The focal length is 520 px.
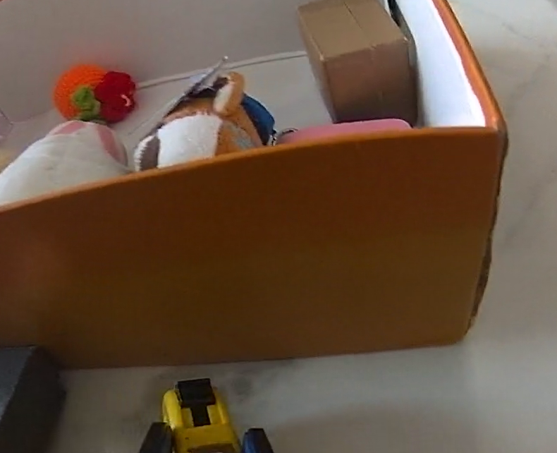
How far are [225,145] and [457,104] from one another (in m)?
0.096

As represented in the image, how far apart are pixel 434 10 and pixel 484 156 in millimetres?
68

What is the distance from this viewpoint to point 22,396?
192 millimetres

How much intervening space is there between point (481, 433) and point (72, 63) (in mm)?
331

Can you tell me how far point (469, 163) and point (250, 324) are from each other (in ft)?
0.339

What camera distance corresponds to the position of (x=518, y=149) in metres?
0.262

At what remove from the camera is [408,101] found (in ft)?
0.852

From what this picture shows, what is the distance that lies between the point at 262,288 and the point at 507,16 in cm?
29.6

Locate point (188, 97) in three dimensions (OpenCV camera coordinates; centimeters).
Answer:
(-3.9, -5.9, 23.0)

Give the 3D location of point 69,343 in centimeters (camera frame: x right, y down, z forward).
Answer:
(-8.9, 4.9, 20.8)

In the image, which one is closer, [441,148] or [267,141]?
[441,148]

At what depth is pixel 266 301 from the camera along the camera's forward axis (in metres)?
0.179

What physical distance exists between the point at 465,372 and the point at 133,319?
0.133 meters

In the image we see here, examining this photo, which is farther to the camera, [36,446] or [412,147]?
[36,446]

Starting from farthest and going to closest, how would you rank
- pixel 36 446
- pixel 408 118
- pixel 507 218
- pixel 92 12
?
pixel 92 12, pixel 408 118, pixel 507 218, pixel 36 446

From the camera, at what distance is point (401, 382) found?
0.202 metres

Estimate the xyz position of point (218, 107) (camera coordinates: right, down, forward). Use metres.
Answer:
(-0.025, -0.051, 0.222)

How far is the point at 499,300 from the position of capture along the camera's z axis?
0.214 m

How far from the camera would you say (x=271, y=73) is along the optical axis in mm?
334

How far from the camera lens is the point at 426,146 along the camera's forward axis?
12.1 cm

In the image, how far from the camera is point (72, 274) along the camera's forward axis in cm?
16.4

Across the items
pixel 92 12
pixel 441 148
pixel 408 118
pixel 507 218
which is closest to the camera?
pixel 441 148

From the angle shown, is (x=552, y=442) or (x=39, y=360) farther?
(x=39, y=360)
